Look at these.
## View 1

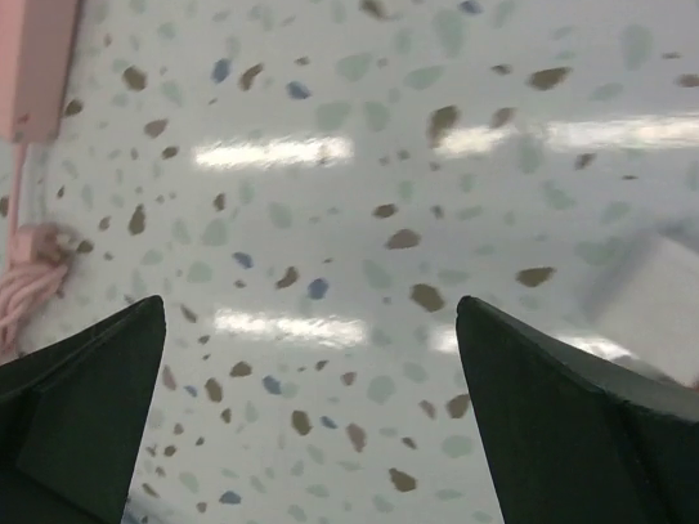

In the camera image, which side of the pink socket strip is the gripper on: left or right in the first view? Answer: Right
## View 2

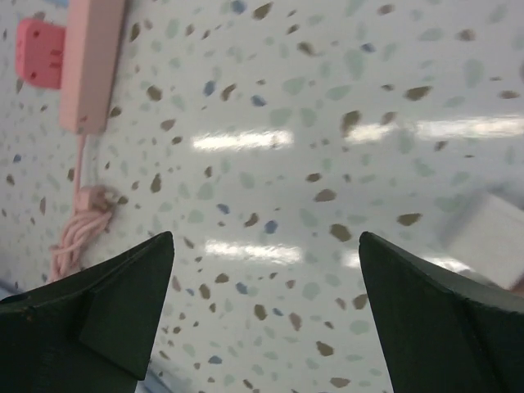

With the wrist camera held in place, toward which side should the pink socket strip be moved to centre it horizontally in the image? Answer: Right
